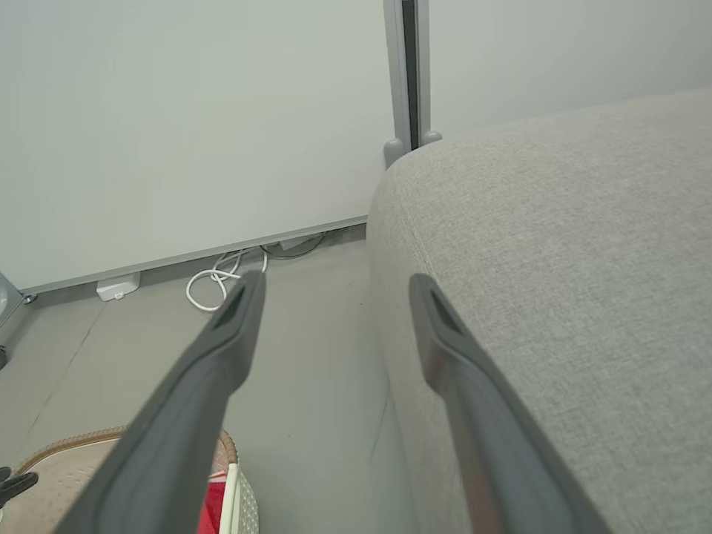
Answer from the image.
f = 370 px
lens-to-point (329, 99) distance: 65.6 centimeters
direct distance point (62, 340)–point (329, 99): 78.7 centimeters
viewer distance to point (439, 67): 64.8 centimeters
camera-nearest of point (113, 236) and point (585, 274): point (585, 274)
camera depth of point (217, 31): 56.2 centimeters
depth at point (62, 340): 77.4 centimeters
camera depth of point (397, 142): 72.2 centimeters
